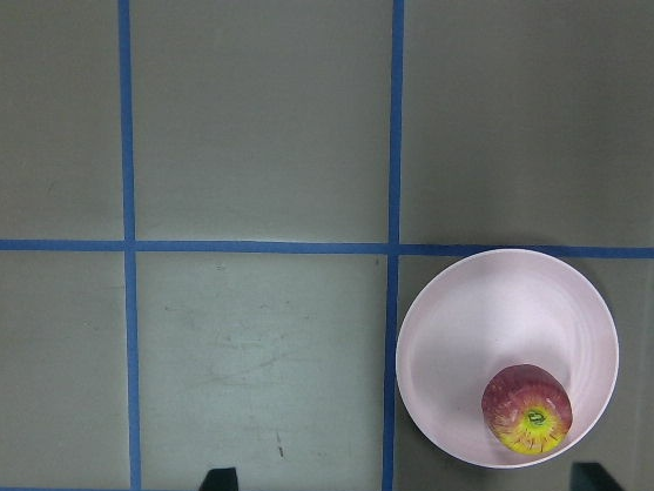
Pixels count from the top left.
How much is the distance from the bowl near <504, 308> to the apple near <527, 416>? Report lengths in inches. 4.1
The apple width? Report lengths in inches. 2.9
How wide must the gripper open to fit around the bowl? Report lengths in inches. 7.8
